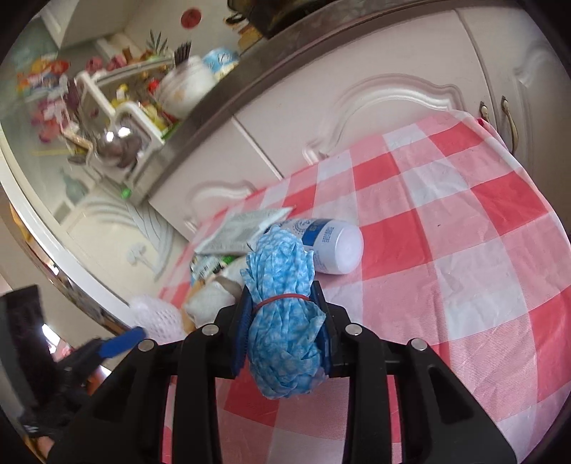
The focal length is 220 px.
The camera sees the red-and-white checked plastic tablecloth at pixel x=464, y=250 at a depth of 110 millimeters.
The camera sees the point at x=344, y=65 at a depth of 227 millimeters.
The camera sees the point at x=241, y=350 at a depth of 77 millimeters.
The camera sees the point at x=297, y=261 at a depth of 114 millimeters.
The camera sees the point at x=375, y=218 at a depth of 186 millimeters.
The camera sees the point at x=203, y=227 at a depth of 504 millimeters.
